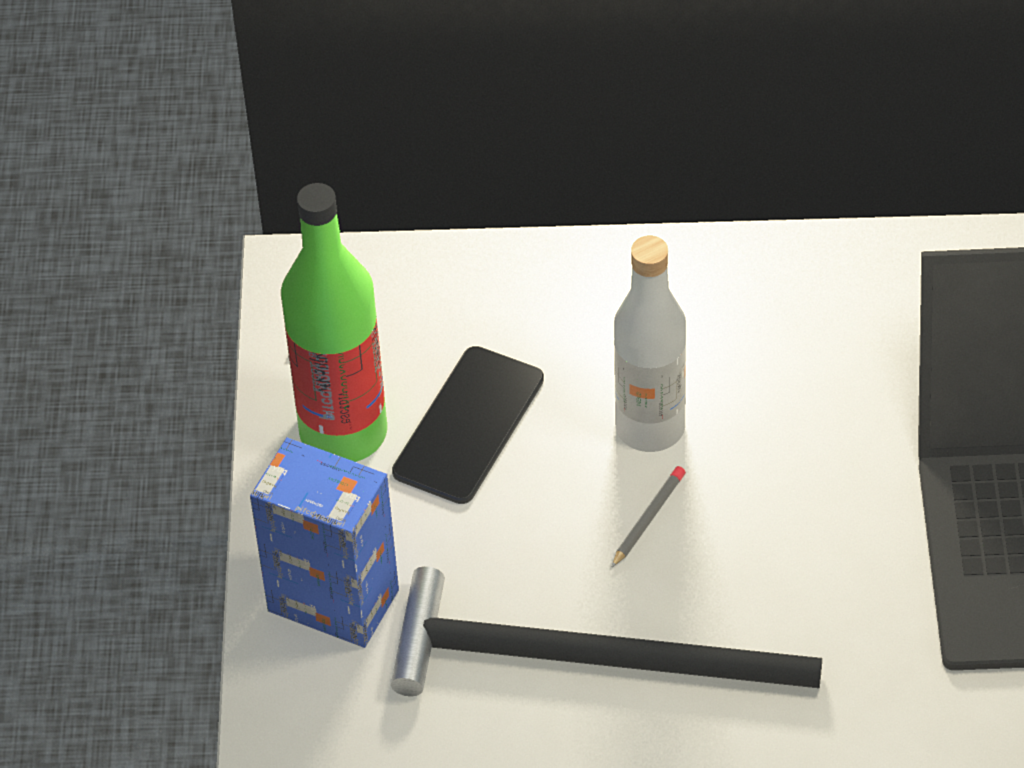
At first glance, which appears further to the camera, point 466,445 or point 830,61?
point 830,61

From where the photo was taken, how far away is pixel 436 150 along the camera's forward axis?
11.130 feet

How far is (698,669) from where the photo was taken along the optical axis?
9.362 feet

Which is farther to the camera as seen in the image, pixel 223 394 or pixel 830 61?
pixel 223 394

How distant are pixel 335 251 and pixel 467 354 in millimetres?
270

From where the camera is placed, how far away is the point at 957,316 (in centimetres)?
291.7

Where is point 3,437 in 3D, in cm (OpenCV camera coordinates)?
(-57.4, 6.0, 401.2)

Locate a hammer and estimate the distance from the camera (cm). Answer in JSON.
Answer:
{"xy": [573, 647], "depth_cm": 286.3}

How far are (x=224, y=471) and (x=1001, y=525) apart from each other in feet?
4.15

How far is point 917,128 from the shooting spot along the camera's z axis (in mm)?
3374

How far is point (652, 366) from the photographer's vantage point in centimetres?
291.9

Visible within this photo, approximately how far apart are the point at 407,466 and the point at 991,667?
1.704ft

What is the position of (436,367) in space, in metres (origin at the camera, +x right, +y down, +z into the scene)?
(-0.065, -0.014, 3.075)

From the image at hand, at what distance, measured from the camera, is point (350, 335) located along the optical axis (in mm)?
2885

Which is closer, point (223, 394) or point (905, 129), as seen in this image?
point (905, 129)

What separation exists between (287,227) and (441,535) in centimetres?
60.8

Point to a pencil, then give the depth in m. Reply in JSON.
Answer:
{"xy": [649, 514], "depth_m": 2.959}

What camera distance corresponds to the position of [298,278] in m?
2.86

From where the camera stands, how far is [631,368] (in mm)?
2928
